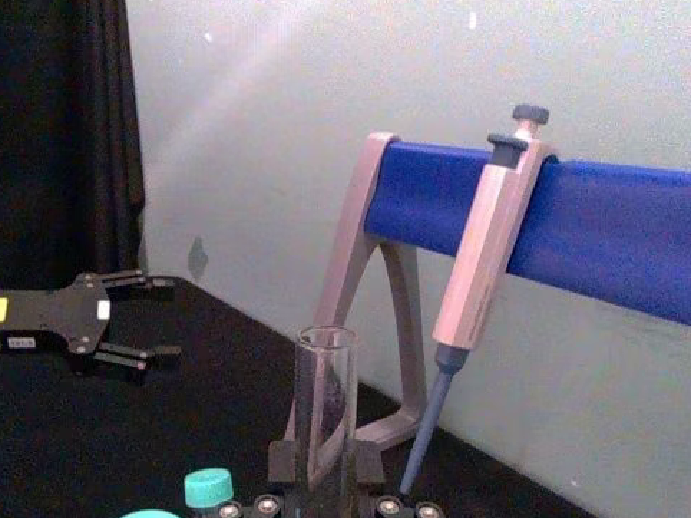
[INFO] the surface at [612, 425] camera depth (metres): 0.43
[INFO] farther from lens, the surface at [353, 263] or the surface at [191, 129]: surface at [191, 129]
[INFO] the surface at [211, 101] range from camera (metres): 0.78
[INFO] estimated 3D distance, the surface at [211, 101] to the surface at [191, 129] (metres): 0.08
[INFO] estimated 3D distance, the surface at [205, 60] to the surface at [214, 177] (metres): 0.16
